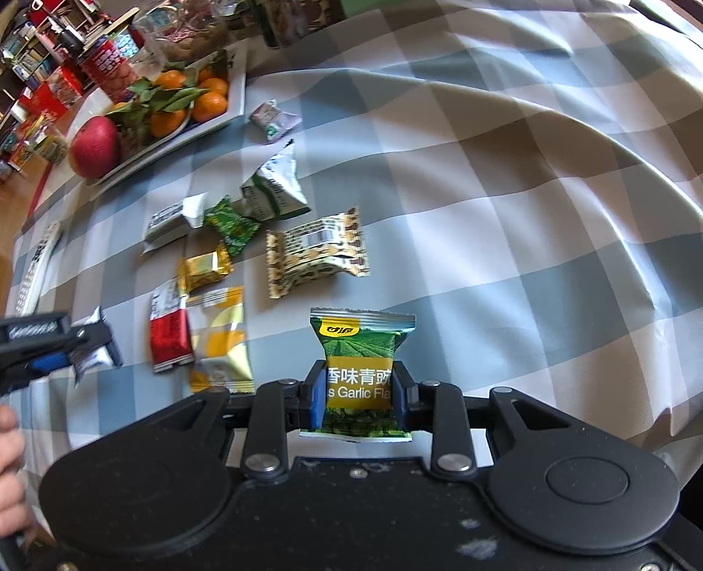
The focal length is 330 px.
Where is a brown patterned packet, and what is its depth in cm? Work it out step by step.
Location: (317, 253)
Edge pixels: (266, 265), (363, 241)
Apparent span = sqrt((363 - 266)^2 + (265 - 241)^2) = 100 px
Real span ≈ 6.9 cm
Depth = focal length * real span / apparent span = 330 * 6.9 / 100 = 22.8 cm
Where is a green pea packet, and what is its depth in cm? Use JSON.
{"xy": [360, 352], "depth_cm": 13.6}
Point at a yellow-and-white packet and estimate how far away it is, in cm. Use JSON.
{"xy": [222, 338], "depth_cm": 20.4}
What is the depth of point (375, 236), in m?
0.23
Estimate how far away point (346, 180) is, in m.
0.25
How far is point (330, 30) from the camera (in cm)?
28.5
